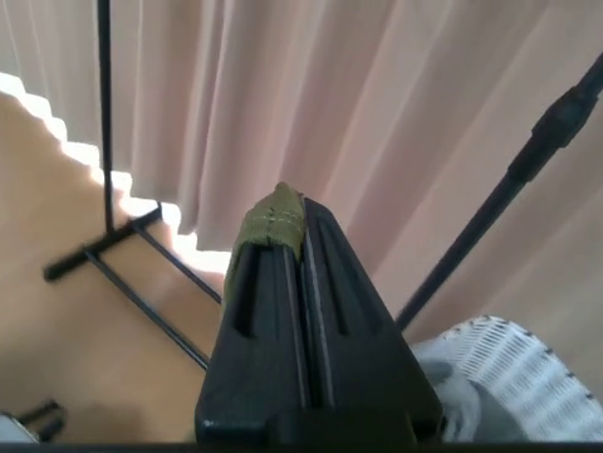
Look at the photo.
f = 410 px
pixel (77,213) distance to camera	106.5 cm.
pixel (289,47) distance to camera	70.2 cm.
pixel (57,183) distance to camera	111.7 cm.
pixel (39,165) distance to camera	114.5 cm.
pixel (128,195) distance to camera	109.2 cm.
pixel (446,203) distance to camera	73.5 cm.
